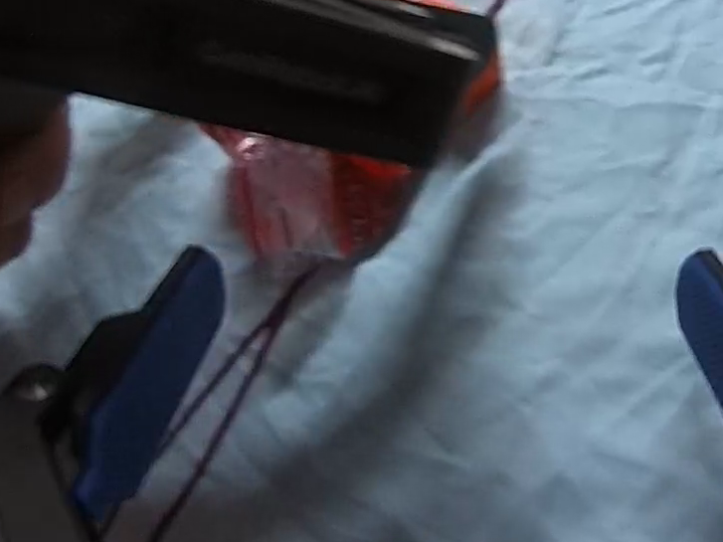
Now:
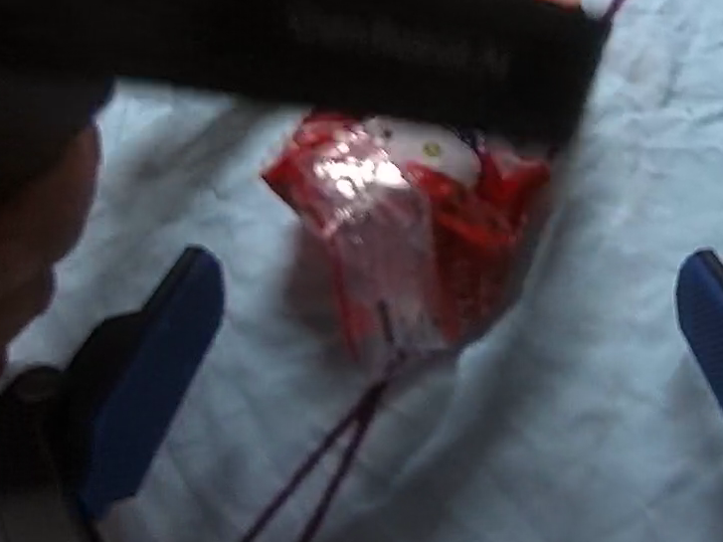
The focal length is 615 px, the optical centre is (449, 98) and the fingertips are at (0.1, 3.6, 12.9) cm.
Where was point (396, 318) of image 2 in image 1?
[295, 227]
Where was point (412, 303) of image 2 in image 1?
[309, 218]
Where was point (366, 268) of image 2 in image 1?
[271, 187]
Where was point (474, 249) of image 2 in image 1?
[368, 176]
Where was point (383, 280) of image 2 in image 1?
[283, 194]
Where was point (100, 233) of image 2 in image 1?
[69, 185]
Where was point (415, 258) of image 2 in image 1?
[312, 177]
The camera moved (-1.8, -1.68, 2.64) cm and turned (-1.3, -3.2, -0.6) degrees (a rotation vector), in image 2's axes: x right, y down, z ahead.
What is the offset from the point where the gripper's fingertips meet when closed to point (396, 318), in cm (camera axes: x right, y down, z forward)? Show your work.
In image 1: (295, 227)
Lens distortion: small
Without the rotation = (295, 227) rotated by (1.3, 3.2, 0.6) degrees = (330, 210)
Parallax in y = 210 - 318 = -108 px
Pixels from centre = 210 - 98 = 112 px
Depth = (focal length * move down - pixels from centre * move ahead) / parallax = (615 * (-1.68) - 112 * 2.64) / (-108) = (-1033.2 - 295.68) / (-108) = -1328.88 / (-108) = 12.3 cm
Right of the camera ≈ -1.1 cm
Down from the camera ≈ 4.6 cm
Offset = (right, down, depth) - fingertips = (-1.1, 4.6, 12.3) - (0.1, 3.6, 12.9) = (-1.2, 1.0, -0.6) cm
Between the fingers? yes
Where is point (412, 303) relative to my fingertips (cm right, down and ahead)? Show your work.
In image 1: (309, 218)
Lens distortion: small
Without the rotation = (309, 218) rotated by (1.3, 3.2, 0.6) degrees = (344, 201)
Parallax in y = 201 - 303 = -102 px
Pixels from centre = 201 - 98 = 103 px
Depth = (focal length * move down - pixels from centre * move ahead) / parallax = (615 * (-1.68) - 103 * 2.64) / (-102) = (-1033.2 - 271.92) / (-102) = -1305.12 / (-102) = 12.8 cm
Right of the camera ≈ -0.8 cm
Down from the camera ≈ 4.4 cm
Offset = (right, down, depth) - fingertips = (-0.8, 4.4, 12.8) - (0.1, 3.6, 12.9) = (-0.9, 0.8, -0.1) cm
Between the fingers? yes
